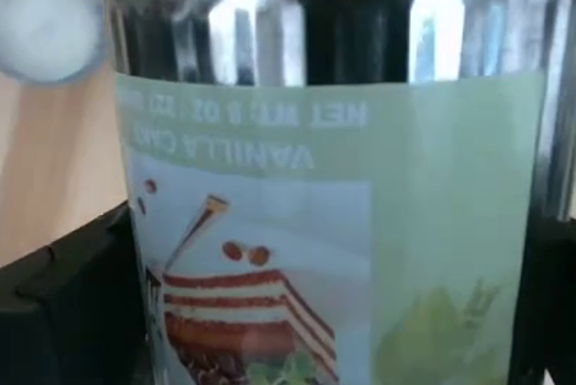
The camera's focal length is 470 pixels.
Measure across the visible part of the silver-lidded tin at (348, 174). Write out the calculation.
Real span ≈ 6.8 cm
Endpoints: (128, 174), (572, 174)
Span in the image = 572 - 128 = 444 px
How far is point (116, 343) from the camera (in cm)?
7.7
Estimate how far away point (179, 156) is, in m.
0.06
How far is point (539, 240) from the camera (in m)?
0.07
